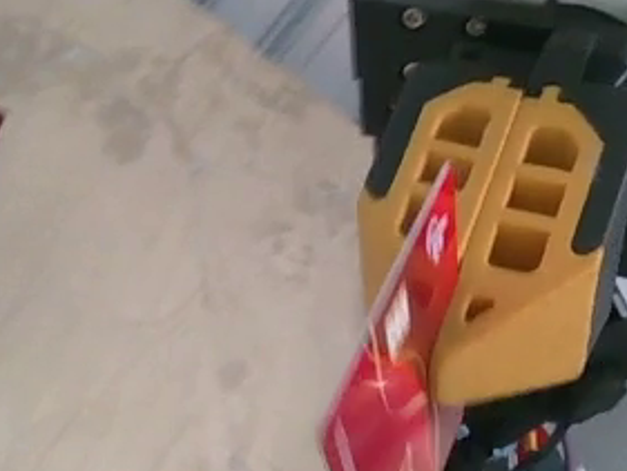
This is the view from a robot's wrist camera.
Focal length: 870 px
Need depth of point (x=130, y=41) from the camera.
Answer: 24.4in
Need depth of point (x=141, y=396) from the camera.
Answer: 17.3in
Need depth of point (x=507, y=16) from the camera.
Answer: 7.9in
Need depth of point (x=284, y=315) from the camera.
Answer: 21.4in
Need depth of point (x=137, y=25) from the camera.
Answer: 25.0in
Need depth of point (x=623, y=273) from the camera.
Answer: 8.8in
